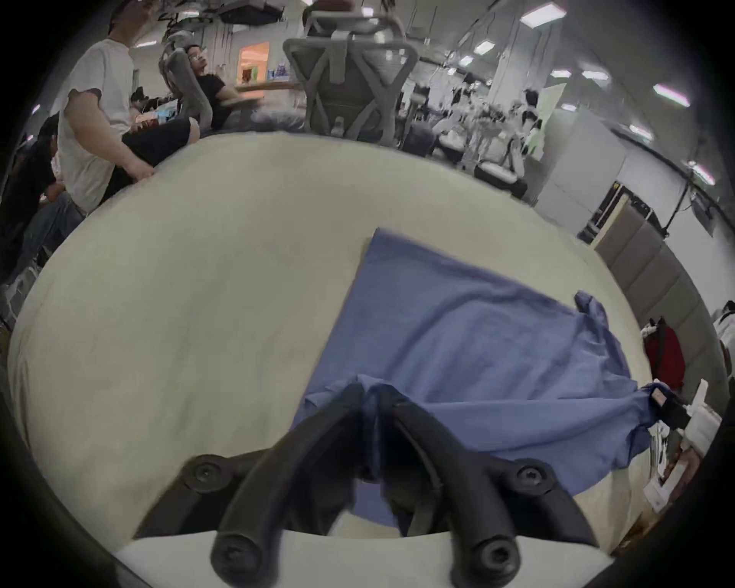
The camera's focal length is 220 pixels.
what is distance between point [490, 149] and point [518, 338]
Use meters. approximately 3.690 meters
How far back from point [518, 338] is point [374, 172] along the optical axis (meters)? approximately 0.274 meters
How far off is point [235, 409] from whoever took this picture (meters)? approximately 0.136 meters
Say the depth of point [347, 302]. Use meters. approximately 0.211 meters
Is point [490, 149] set back farther from the camera than point [521, 298]? (yes/no) yes
Length of the straight line joining point [519, 294] and point [521, 298] (meters)? approximately 0.006 meters
From the camera, how far is point [519, 294] (meters)? approximately 0.241 meters
